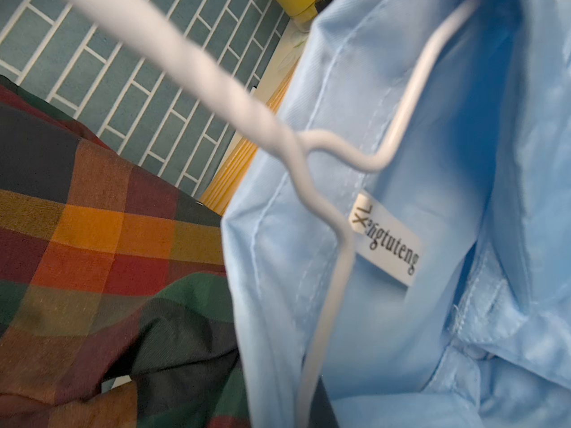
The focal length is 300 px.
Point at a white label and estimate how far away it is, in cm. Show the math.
Pixel: (386, 242)
Opposite edges: (368, 259), (400, 221)
Apparent size = √((400 - 368)² + (259 - 221)²) = 50 px
True size ≈ 1.4 cm
Distance = focal length × true size / apparent size = 300 × 1.4 / 50 = 8.4 cm
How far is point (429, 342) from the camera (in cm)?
11.0
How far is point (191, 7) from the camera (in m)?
0.61
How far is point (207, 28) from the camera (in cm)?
64.0
